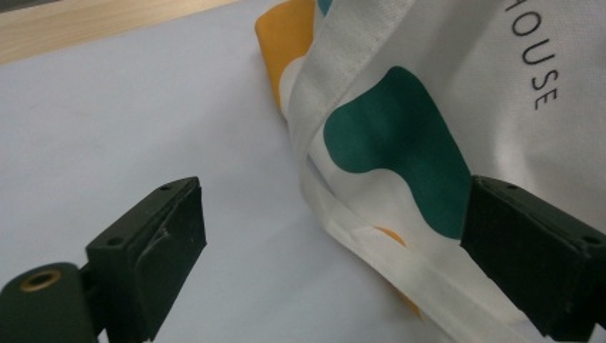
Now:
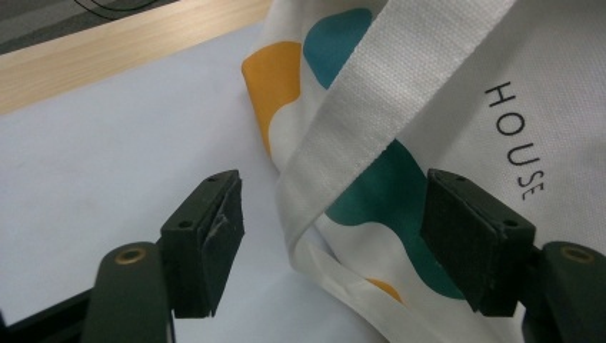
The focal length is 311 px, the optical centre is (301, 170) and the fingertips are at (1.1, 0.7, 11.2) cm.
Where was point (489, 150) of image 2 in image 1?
[503, 55]
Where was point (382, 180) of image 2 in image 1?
[390, 124]
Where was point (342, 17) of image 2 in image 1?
out of view
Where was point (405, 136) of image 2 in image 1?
[416, 63]
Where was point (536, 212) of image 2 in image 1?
[548, 127]
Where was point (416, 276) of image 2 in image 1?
[422, 221]
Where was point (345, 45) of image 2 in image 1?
out of view
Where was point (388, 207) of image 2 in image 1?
[395, 152]
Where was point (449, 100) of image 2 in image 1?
[464, 11]
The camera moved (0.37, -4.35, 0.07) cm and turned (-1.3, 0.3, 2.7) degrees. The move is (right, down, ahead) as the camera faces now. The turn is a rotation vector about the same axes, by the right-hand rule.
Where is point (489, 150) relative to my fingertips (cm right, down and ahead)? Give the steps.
Same point in image 1: (503, 55)
Lens distortion: small
With the camera's turn undone = (503, 55) rotated by (1.3, -0.3, -2.7) degrees = (497, 38)
Parallax in y = 38 − 150 = -112 px
Pixels from centre = 38 − 170 = -132 px
Depth = (focal length × move down − pixels from centre × move ahead) ÷ parallax = (311 × (-4.35) − (-132) × 0.07) ÷ (-112) = (-1352.85 − (-9.24)) ÷ (-112) = -1343.61 ÷ (-112) = 12.0 cm
Right of the camera = (x − centre x) × depth ÷ focal length = (489 − 301) × 12.0 ÷ 311 = 7.3 cm
Down from the camera = (y − centre y) × depth ÷ focal length = (150 − 170) × 12.0 ÷ 311 = -0.8 cm
From the fingertips = (right, down, depth) − fingertips = (7.3, -0.8, 12.0) − (1.1, 0.7, 11.2) = (6.2, -1.5, 0.8) cm
Between the fingers? no
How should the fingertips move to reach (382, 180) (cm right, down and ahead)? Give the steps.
Same point in image 1: (390, 124)
Lens distortion: small
With the camera's turn undone = (390, 124) rotated by (1.3, -0.3, -2.7) degrees = (386, 113)
Parallax in y = 113 − 180 = -67 px
Pixels from centre = 113 − 170 = -57 px
Depth = (focal length × move down − pixels from centre × move ahead) ÷ parallax = (311 × (-4.35) − (-57) × 0.07) ÷ (-67) = (-1352.85 − (-3.99)) ÷ (-67) = -1348.86 ÷ (-67) = 20.1 cm
Right of the camera = (x − centre x) × depth ÷ focal length = (382 − 301) × 20.1 ÷ 311 = 5.2 cm
Down from the camera = (y − centre y) × depth ÷ focal length = (180 − 170) × 20.1 ÷ 311 = 0.6 cm
From the fingertips = (right, down, depth) − fingertips = (5.2, 0.6, 20.1) − (1.1, 0.7, 11.2) = (4.1, -0.1, 8.9) cm
Between the fingers? no
